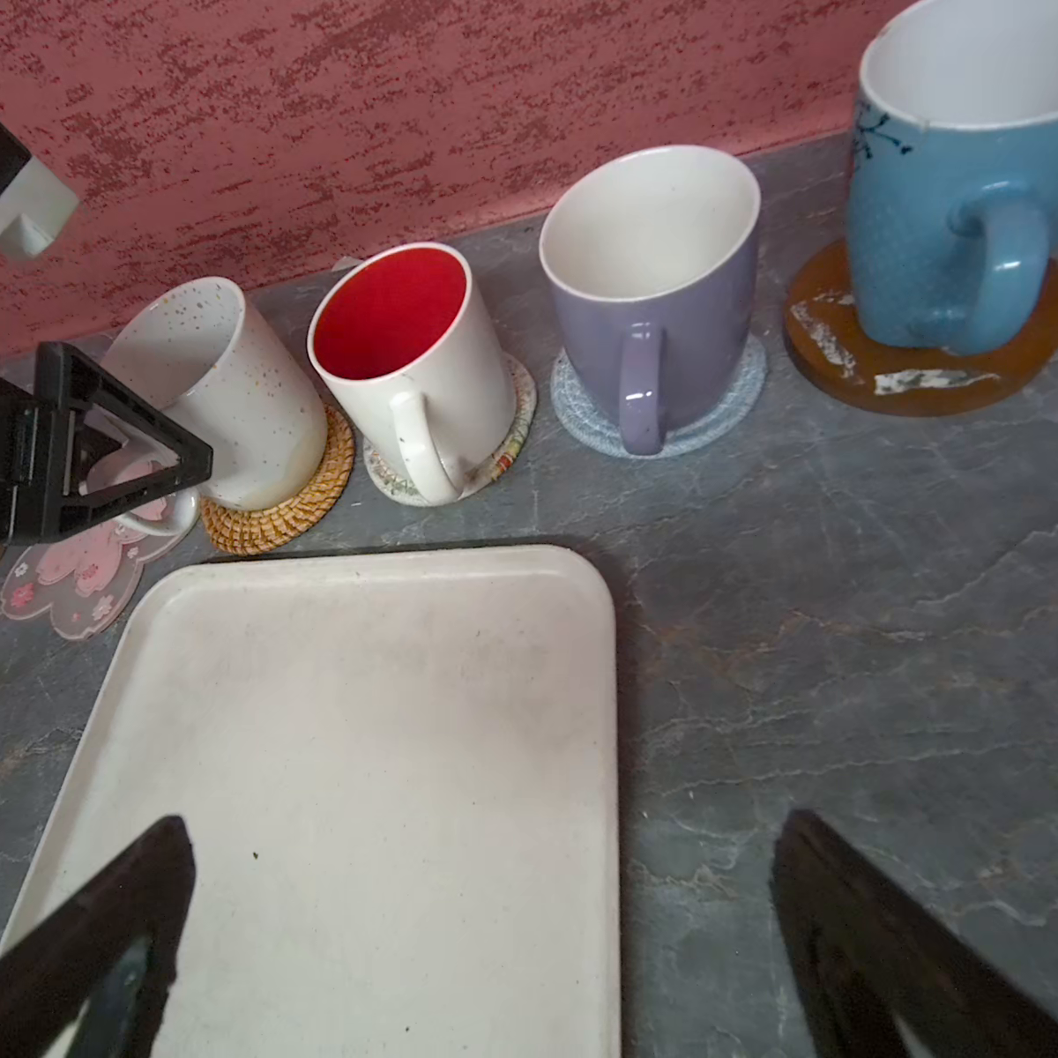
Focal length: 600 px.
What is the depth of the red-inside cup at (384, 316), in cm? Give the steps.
True size ≈ 8.1 cm
Opposite edges: (320, 365), (459, 261)
Size in pixels = √((459 - 320)² + (365 - 261)²) = 174 px
Depth = focal length · true size / size in pixels = 600 · 8.1 / 174 = 27.9 cm
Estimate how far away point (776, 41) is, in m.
0.354
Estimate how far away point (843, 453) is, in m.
0.265
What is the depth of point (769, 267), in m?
0.329
